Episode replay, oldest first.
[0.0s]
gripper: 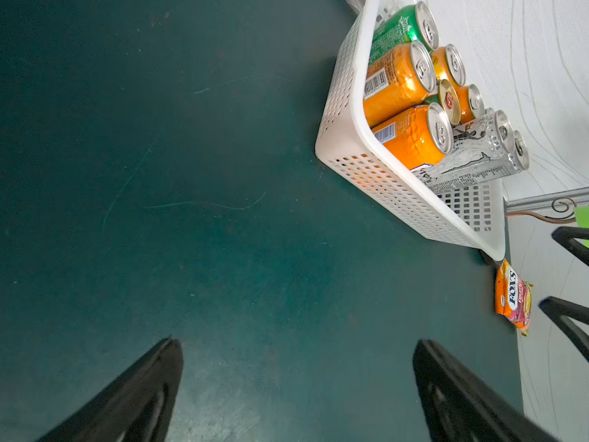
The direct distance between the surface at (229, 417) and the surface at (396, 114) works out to 13.1 in.
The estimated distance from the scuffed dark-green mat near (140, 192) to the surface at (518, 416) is 9.2 in.
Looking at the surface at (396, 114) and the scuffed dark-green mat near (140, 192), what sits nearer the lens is the scuffed dark-green mat near (140, 192).
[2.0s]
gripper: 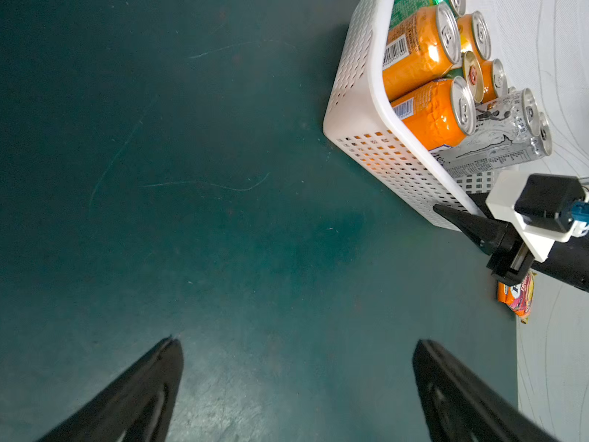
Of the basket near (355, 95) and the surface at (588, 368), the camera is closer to the basket near (355, 95).
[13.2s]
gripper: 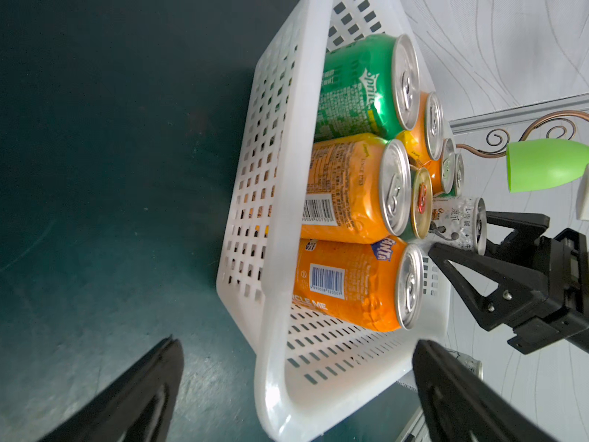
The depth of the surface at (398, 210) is 5.9 in.
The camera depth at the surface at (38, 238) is 4.8 in.
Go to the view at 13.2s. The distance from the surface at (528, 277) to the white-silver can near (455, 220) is 2.6 in.
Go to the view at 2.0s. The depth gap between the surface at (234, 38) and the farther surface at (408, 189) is 2.9 in.
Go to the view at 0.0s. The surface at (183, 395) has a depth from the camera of 7.7 in.
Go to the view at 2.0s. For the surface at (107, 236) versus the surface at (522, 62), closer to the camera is the surface at (107, 236).
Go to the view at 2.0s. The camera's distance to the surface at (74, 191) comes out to 6.2 in.
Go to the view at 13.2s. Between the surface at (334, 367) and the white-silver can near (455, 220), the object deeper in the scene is the white-silver can near (455, 220).
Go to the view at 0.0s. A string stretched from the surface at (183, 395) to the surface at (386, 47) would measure 15.3 in.
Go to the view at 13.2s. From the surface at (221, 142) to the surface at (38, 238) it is 4.6 in.
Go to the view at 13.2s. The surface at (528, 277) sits 7.6 in from the camera.
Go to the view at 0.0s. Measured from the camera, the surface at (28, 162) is 6.4 in away.
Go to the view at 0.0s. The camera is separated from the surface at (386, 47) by 11.5 in.
